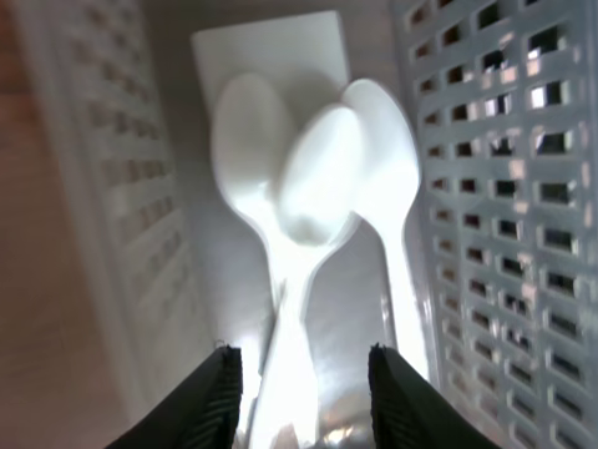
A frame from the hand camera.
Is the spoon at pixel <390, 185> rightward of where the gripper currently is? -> Yes
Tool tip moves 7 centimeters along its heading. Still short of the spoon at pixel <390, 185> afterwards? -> Yes
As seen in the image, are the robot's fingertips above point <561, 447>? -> Yes
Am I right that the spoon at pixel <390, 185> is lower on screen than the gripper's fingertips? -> No
